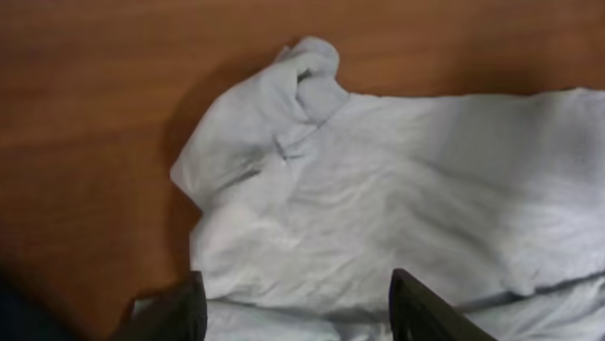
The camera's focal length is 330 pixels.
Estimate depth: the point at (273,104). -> About 11.9 in.
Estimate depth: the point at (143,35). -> About 12.8 in.
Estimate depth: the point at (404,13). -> About 15.4 in.
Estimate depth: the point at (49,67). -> About 11.9 in.
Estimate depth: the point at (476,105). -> About 15.1 in.
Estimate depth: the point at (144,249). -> About 11.2 in.
